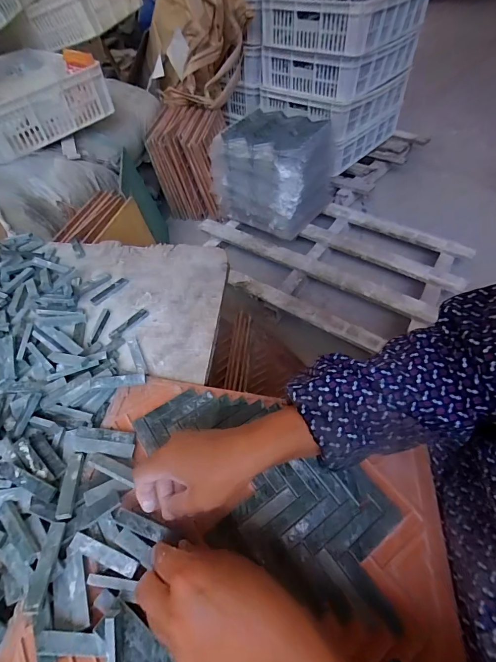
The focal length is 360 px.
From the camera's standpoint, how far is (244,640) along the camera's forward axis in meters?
0.26

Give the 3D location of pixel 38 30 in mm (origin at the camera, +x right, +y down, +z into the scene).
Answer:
(-724, -1038, 1172)

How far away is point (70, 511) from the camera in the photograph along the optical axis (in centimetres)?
34.4

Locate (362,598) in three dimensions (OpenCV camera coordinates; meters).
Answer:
(0.099, 0.230, 0.332)

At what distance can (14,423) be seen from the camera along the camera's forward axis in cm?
41.8

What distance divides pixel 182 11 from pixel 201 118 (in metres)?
0.57

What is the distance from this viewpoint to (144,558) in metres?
0.33

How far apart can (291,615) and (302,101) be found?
5.523 feet

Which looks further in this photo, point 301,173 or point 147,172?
point 147,172

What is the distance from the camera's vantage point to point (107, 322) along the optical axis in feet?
1.69

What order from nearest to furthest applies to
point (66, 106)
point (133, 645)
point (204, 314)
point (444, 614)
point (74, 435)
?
1. point (133, 645)
2. point (444, 614)
3. point (74, 435)
4. point (204, 314)
5. point (66, 106)

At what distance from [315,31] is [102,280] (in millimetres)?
1281

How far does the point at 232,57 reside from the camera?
58.77 inches

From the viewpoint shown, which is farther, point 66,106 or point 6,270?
point 66,106

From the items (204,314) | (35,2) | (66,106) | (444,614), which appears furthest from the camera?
(35,2)

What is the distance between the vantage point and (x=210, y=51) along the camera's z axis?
1.49 metres

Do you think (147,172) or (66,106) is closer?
(66,106)

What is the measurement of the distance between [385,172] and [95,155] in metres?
1.22

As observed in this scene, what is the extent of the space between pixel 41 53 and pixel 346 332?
4.677 ft

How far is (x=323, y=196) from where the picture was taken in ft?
4.48

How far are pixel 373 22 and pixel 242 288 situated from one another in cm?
94.2

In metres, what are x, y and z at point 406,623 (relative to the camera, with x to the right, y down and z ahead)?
(0.133, 0.245, 0.327)

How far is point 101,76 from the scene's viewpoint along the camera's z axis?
1026mm
